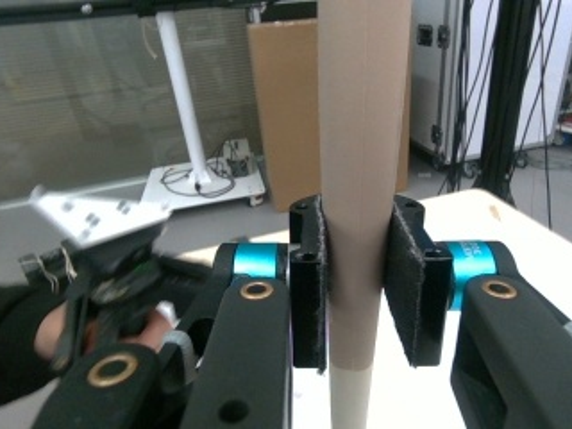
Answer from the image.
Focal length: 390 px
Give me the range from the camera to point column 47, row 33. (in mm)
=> The camera is 2149 millimeters from point column 47, row 33.
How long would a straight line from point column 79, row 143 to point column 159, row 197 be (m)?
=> 0.702 meters or so.
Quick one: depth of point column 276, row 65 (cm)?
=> The camera is 173.2 centimeters from point column 276, row 65.
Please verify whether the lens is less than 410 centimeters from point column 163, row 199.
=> yes
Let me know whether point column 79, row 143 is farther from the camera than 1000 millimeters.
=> yes
